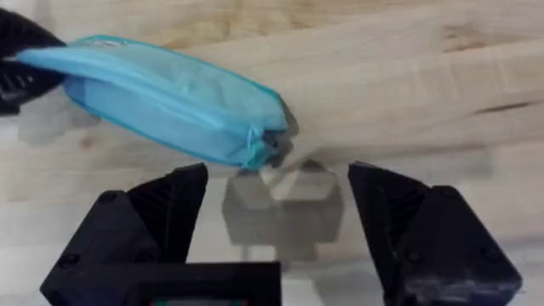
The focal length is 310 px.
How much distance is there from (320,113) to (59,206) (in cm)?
28.1

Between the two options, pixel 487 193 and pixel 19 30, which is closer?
pixel 19 30

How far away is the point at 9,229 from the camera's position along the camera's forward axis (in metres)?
0.322

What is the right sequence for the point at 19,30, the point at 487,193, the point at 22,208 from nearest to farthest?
the point at 19,30
the point at 487,193
the point at 22,208

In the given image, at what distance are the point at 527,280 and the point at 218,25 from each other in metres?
0.363

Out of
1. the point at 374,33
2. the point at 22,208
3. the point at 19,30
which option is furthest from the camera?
the point at 22,208

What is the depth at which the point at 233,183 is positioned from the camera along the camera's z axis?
299 millimetres

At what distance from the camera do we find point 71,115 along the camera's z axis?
328 millimetres

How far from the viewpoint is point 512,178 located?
0.270 metres

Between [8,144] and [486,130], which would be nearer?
[486,130]

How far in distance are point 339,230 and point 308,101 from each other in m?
0.124

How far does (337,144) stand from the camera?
29.1cm

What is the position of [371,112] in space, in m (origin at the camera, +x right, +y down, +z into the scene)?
(0.089, -0.034, 0.291)

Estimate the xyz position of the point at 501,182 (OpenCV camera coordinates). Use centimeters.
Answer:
(19.7, 2.9, 27.1)

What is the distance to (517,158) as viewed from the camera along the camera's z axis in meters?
0.271

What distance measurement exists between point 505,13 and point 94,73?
0.354 m

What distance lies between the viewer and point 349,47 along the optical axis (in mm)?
300

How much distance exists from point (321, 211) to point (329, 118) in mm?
87

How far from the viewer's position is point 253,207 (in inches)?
11.58

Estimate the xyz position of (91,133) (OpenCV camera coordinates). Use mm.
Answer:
(-192, -15, 323)

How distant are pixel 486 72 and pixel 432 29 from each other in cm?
6.3

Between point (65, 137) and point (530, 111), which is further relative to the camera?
point (65, 137)

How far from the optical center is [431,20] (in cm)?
29.4
